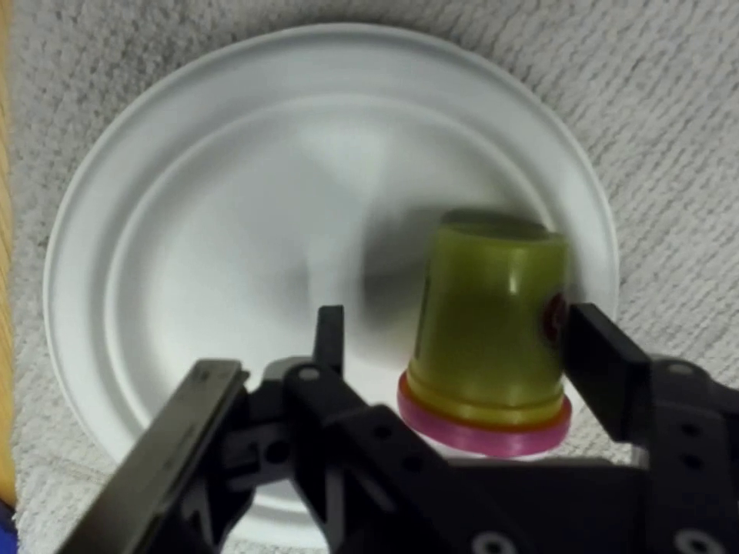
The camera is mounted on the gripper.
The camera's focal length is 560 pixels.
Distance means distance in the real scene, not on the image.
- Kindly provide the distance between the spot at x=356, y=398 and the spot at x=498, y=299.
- roughly 6cm
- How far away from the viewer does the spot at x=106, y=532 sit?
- roughly 8cm
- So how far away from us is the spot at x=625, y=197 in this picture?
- roughly 18cm
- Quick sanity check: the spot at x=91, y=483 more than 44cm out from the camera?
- no
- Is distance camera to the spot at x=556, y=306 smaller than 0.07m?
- no
